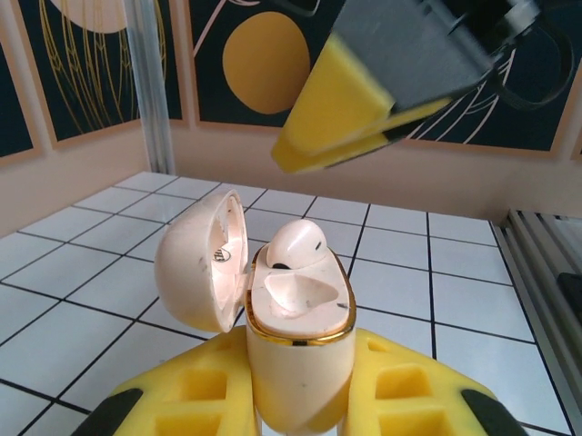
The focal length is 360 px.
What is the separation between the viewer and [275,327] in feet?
0.206

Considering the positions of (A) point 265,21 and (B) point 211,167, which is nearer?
(A) point 265,21

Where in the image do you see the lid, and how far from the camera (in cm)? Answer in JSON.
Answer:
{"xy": [195, 263], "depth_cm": 6.2}

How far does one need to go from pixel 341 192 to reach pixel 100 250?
1.473 ft

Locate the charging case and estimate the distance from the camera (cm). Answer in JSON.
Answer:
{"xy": [296, 345], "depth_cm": 6.0}

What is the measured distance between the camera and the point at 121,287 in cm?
42.7

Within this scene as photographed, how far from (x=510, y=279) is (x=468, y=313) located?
0.107 meters

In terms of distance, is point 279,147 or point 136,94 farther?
point 136,94

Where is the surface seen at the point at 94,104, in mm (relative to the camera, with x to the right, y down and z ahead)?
(-355, -209, 648)

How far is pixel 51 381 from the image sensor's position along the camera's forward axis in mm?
309

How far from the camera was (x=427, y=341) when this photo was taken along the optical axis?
35.9cm

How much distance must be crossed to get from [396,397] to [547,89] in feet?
2.187

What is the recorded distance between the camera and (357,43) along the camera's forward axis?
4.77 inches

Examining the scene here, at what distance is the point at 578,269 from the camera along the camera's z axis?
1.567ft

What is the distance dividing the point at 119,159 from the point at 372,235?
52.6cm

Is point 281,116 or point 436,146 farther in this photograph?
point 281,116

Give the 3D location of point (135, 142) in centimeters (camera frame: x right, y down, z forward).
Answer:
(-33.0, -16.7, 76.5)

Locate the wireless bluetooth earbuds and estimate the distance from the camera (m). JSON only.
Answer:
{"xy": [296, 243], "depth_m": 0.088}

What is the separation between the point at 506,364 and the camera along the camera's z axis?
1.095 feet

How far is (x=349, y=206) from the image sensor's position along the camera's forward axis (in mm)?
646
